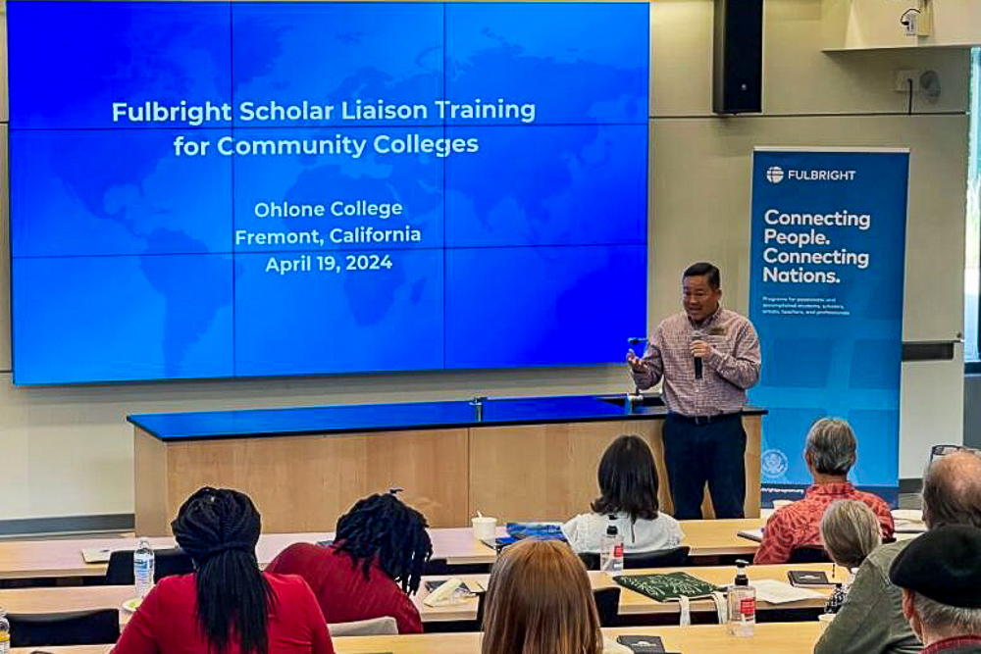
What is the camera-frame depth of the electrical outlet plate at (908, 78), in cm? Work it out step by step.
Opposite edges: (894, 80), (919, 80)
Real size across the line of sight: about 16.5 cm
Size in the image = 919 - 894 = 25 px
Focal length: about 1580 px
Distance from the camera = focal length * real size / size in the image = 1580 * 16.5 / 25 = 1042.8 cm
